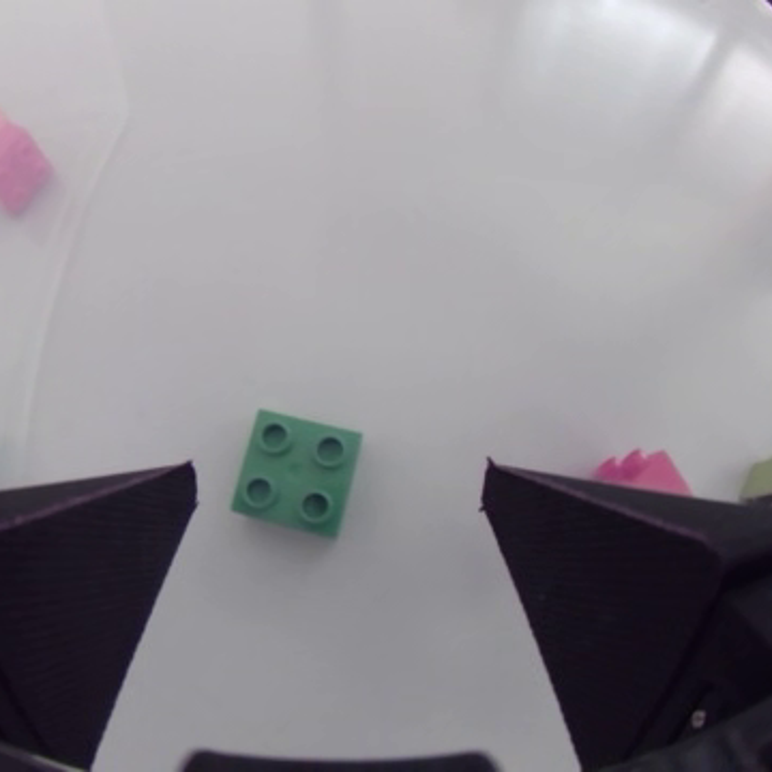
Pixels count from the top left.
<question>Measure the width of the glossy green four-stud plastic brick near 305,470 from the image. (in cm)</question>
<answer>Approx. 3.1 centimeters</answer>
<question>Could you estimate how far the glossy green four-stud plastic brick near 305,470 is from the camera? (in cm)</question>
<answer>Approx. 13.3 centimeters</answer>
